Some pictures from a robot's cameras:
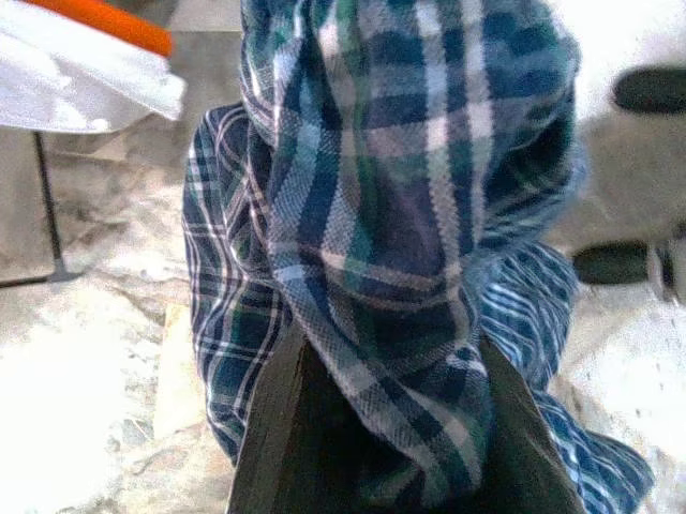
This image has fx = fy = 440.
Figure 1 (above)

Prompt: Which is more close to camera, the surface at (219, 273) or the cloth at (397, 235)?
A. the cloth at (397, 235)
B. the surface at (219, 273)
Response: A.

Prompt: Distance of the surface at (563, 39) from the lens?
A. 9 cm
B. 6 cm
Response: B.

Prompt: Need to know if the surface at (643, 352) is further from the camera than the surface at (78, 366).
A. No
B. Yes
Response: A.

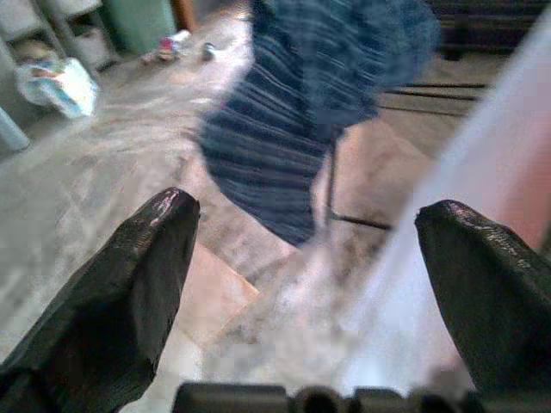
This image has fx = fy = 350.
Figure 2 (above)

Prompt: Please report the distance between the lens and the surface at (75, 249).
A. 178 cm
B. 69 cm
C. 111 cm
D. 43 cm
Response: C.

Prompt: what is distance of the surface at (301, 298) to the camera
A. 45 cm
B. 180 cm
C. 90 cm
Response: C.

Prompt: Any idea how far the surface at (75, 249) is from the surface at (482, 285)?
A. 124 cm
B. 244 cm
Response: A.

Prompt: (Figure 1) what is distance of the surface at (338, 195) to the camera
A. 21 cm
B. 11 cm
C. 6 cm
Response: C.

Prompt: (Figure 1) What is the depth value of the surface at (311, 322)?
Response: 6 cm

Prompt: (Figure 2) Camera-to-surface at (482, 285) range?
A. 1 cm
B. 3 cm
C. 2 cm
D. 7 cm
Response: D.

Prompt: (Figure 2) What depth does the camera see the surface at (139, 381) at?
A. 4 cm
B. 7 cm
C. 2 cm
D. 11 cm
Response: B.

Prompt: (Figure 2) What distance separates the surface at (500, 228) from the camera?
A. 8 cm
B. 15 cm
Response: A.

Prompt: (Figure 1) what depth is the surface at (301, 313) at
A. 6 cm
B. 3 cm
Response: A.

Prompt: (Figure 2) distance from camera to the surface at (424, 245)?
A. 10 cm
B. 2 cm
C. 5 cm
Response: A.

